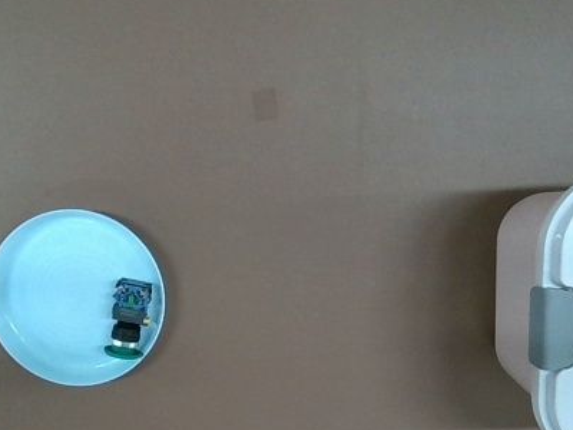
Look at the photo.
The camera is five hundred sixty-seven millimetres above the table.
